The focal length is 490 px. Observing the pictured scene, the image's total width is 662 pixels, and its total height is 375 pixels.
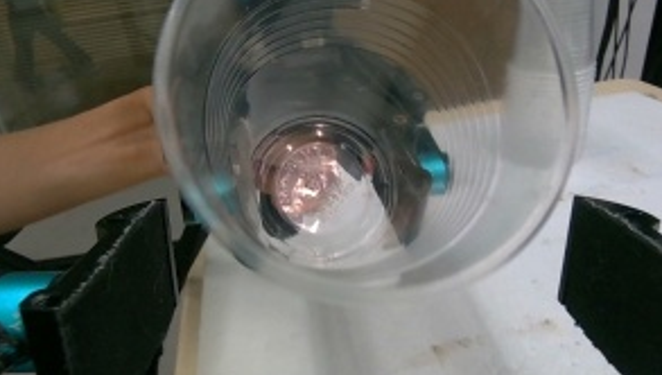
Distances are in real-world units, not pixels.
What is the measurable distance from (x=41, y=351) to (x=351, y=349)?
9.77 inches

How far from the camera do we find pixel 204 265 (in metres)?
0.384

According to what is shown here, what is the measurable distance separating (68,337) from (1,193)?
34.8 centimetres

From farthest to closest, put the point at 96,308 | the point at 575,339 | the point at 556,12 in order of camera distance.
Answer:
the point at 556,12, the point at 575,339, the point at 96,308

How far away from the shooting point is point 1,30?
2083 mm

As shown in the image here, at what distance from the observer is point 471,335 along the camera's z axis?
0.949 ft

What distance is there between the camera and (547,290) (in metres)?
0.316

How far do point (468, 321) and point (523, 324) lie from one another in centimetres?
3.1

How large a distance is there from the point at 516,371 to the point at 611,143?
1.018 ft

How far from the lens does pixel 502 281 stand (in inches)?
12.93

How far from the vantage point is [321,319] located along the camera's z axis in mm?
317

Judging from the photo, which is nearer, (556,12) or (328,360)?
(328,360)

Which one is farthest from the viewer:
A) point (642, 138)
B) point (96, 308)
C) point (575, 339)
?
point (642, 138)

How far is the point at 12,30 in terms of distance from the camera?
2091mm

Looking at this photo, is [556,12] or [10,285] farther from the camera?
[556,12]

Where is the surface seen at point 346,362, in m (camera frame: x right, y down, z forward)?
(0.009, 0.102, 0.283)

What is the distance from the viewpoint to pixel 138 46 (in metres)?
2.191

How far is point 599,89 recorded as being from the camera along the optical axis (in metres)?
0.652

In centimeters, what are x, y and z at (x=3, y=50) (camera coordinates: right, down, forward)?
(-144.8, -60.4, 212.4)

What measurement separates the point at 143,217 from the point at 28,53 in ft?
8.220

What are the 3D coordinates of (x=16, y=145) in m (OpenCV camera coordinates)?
(-0.226, -0.030, 0.344)

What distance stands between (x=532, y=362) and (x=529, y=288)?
0.063 m

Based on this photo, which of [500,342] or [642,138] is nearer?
[500,342]
